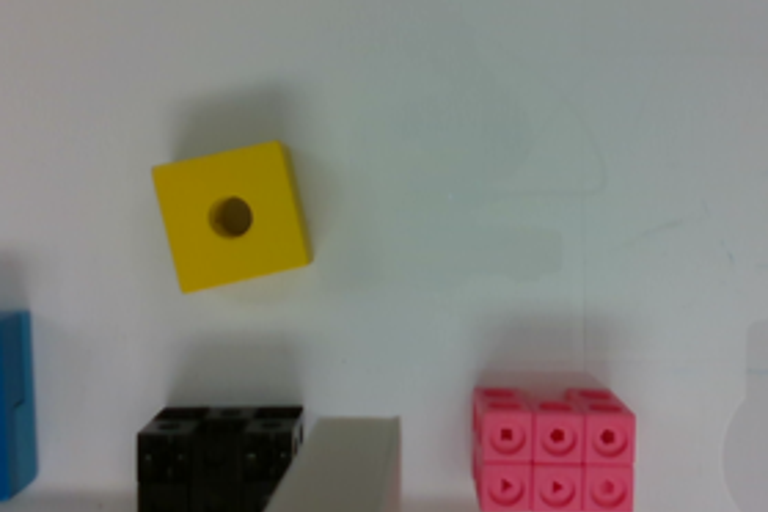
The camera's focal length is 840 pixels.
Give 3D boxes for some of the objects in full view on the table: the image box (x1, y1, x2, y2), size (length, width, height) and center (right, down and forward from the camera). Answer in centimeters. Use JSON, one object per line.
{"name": "black cube block", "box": [138, 418, 198, 484], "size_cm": [2.0, 1.9, 3.6], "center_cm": [-8.1, 7.4, 34.6]}
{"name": "black cube block", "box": [193, 407, 256, 482], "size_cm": [2.0, 1.7, 3.6], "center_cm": [-6.2, 7.3, 34.6]}
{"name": "black cube block", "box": [245, 407, 303, 482], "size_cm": [2.1, 2.0, 3.6], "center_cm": [-4.1, 7.3, 34.6]}
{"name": "pink cube block", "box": [473, 388, 534, 462], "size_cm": [2.2, 2.1, 4.0], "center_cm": [4.6, 6.6, 34.1]}
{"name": "pink cube block", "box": [567, 388, 636, 465], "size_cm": [2.3, 2.0, 4.0], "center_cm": [8.7, 6.7, 34.1]}
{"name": "yellow block with hole", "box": [151, 140, 311, 292], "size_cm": [5.1, 4.9, 2.9], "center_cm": [-5.7, -1.6, 34.2]}

